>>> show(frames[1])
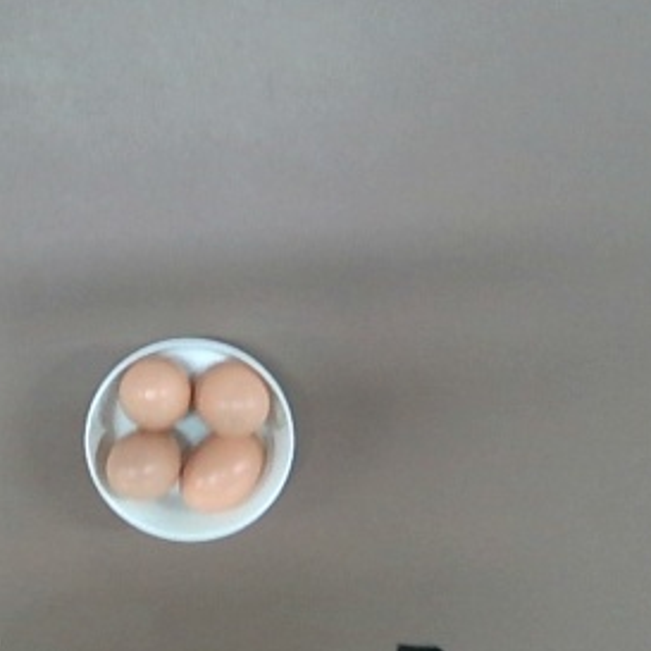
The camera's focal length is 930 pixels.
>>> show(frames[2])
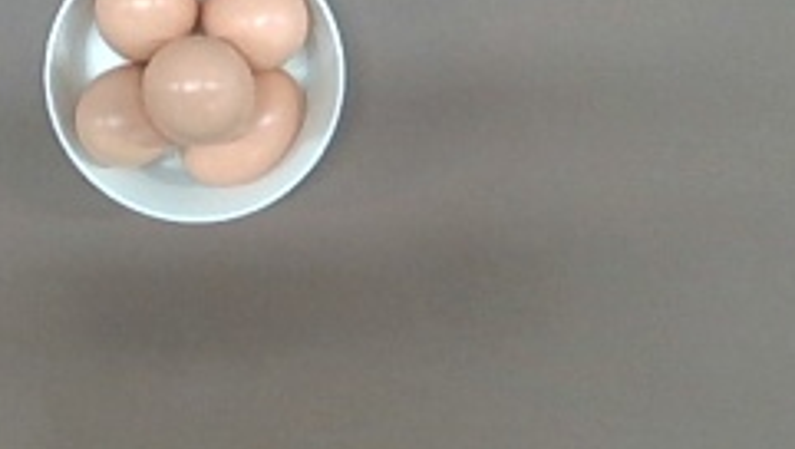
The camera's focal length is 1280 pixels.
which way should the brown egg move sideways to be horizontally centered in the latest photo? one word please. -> right
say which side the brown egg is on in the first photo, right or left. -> left
